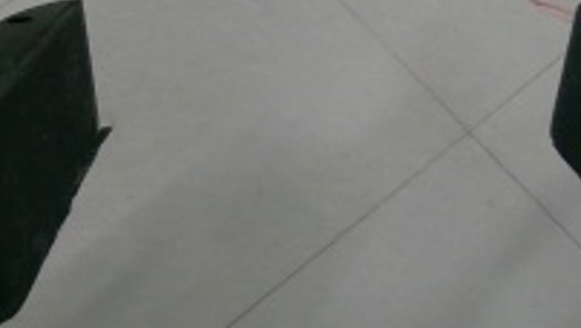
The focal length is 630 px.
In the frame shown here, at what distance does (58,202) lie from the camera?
90 mm

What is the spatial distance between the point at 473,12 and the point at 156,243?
9.1 centimetres

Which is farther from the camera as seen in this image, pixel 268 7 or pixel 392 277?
pixel 268 7

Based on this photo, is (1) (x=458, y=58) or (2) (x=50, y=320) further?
(1) (x=458, y=58)

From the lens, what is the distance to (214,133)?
0.447 ft

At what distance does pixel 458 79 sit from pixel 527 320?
5.3 centimetres

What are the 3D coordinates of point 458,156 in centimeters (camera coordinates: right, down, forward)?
(3.7, -0.2, 13.6)

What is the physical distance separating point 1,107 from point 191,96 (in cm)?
6.8

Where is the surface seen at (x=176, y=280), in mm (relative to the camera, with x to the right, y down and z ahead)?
(-22, 23, 125)

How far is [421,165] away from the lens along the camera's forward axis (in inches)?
5.33

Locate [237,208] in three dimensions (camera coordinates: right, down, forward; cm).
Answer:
(-1.1, 0.9, 13.1)

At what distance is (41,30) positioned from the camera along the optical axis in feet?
0.279

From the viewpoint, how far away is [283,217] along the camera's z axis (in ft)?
0.428

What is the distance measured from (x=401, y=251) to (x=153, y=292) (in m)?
0.050

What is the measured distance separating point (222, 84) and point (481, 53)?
6.1cm

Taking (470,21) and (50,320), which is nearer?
(50,320)

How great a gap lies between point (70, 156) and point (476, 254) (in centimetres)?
8.2

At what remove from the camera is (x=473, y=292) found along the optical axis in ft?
0.416

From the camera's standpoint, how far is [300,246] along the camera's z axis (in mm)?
129

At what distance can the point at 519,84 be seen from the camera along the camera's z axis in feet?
0.469

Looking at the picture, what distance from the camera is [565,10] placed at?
151 mm
